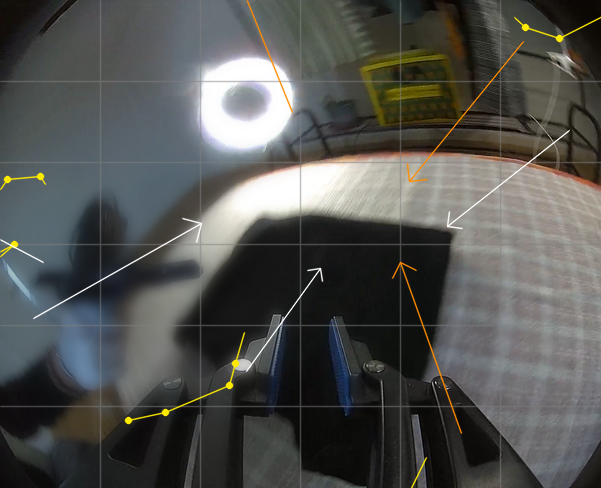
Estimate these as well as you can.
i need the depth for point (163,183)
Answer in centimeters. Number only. 216.5
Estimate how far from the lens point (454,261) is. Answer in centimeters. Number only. 21.3
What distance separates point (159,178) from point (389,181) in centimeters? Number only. 257.4
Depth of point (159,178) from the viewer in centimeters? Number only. 211.3
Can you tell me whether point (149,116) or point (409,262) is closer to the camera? point (409,262)
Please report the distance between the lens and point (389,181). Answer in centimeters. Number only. 36.3
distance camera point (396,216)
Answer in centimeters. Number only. 30.0
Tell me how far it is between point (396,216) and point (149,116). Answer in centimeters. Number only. 268.3
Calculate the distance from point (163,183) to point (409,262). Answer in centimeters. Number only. 269.2
